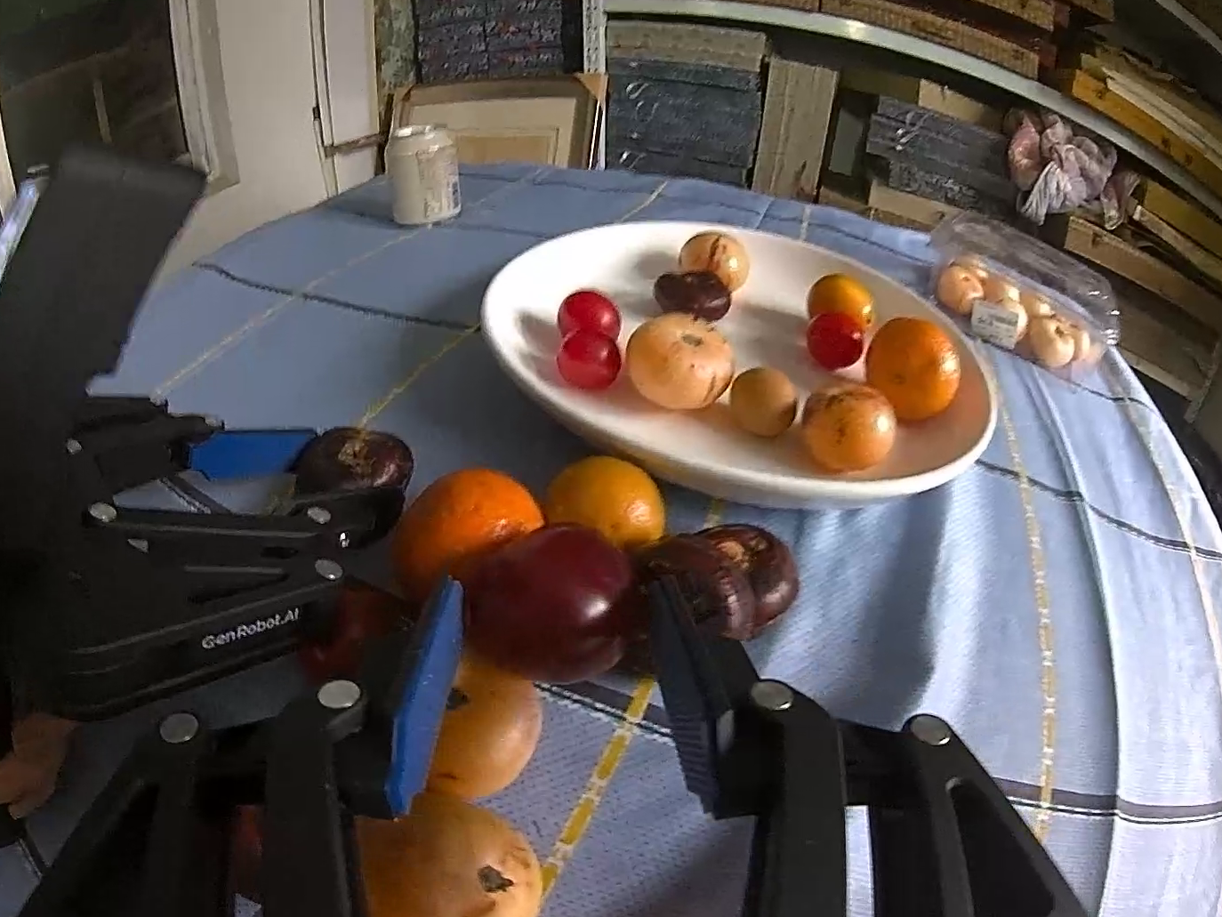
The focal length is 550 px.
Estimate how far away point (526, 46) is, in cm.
121.1
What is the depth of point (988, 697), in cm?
12.7
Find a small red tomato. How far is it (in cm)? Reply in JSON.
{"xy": [588, 310], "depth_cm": 24.8}
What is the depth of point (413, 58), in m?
1.35
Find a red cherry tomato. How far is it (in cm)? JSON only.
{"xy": [588, 358], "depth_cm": 22.2}
